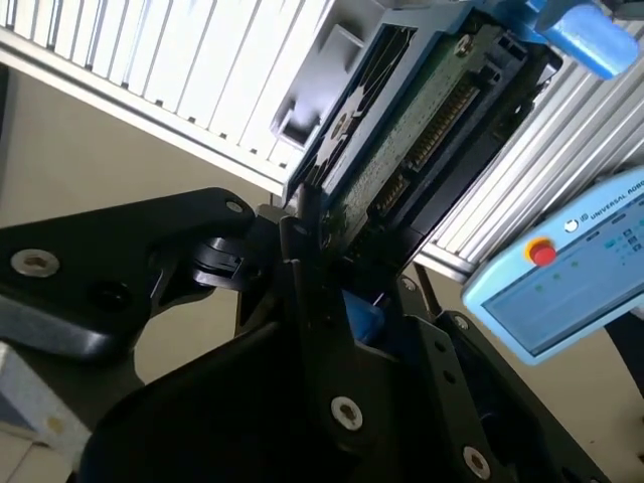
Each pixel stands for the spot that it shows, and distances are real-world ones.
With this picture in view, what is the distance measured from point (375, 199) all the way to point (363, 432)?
67 millimetres

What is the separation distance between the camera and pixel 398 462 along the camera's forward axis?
2.77 inches

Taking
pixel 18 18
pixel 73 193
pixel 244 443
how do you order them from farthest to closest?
pixel 73 193
pixel 18 18
pixel 244 443

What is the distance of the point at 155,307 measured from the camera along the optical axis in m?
0.093

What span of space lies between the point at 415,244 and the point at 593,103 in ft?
1.552

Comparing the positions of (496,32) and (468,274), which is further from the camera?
(468,274)

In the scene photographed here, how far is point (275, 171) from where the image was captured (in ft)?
1.686

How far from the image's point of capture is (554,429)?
91 millimetres

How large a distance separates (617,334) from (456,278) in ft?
1.634

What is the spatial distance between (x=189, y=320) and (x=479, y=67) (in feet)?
6.087

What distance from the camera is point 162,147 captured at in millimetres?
1340

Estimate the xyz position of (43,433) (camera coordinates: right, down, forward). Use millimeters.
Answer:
(-44, 31, 63)

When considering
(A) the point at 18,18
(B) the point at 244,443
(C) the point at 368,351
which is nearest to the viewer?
(B) the point at 244,443

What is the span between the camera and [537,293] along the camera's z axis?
1.845 ft

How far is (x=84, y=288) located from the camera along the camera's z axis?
6.9cm

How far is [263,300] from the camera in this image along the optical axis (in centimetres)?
10.8

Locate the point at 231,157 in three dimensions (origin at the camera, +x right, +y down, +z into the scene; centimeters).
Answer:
(-11.2, -10.4, 50.4)

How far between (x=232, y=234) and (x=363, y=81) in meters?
0.108

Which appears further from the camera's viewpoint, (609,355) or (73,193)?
(609,355)

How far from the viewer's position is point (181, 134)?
0.492 m

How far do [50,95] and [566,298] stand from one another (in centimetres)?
149.4

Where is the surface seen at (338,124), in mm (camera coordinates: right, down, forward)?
(9, -54, 185)

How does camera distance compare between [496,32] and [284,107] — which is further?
[284,107]
